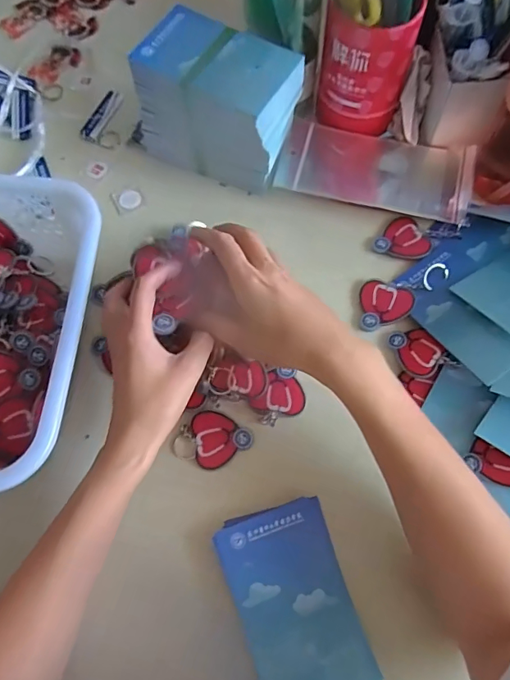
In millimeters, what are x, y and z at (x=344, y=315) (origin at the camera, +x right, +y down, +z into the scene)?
(86, -23, 448)

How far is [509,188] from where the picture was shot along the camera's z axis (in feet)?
1.578

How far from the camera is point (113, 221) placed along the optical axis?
0.500 meters

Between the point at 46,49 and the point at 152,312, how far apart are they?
17.36 inches

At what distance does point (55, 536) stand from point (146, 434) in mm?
91

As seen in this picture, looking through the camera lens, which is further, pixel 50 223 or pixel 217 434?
pixel 50 223

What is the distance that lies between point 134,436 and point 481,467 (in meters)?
0.277

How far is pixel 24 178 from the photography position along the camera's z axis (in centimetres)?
52.1

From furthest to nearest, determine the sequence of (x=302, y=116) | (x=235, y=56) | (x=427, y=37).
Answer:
(x=302, y=116) > (x=427, y=37) > (x=235, y=56)

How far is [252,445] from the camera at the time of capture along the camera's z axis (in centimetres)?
40.4

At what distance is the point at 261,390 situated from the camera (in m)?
0.416

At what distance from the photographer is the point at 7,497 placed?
410mm

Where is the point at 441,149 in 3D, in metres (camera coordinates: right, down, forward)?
(0.198, -0.200, 0.507)

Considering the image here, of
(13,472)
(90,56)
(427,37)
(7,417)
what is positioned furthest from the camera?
(90,56)

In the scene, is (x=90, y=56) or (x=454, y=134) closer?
(x=454, y=134)

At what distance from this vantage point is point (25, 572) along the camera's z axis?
0.309 meters

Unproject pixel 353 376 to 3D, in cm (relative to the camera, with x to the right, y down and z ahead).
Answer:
(6.7, 2.5, 31.7)

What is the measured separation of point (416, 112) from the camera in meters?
0.514

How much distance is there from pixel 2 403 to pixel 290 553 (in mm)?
264

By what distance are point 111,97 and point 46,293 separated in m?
0.265

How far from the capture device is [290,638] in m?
0.329

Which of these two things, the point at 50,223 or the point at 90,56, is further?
the point at 90,56

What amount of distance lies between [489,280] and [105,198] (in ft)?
1.288
